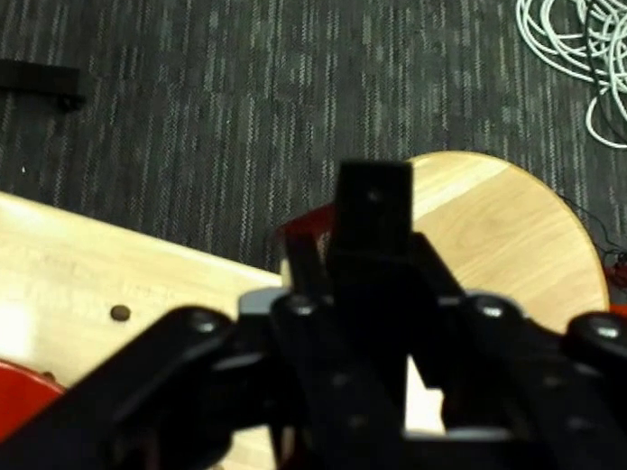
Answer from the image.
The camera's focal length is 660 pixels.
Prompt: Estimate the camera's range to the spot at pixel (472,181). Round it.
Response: The spot at pixel (472,181) sits about 80 cm away.

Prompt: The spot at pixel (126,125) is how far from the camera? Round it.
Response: About 141 cm from the camera.

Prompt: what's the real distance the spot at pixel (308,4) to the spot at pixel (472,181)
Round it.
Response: I get 96 cm.

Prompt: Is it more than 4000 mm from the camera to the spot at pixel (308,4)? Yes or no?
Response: No

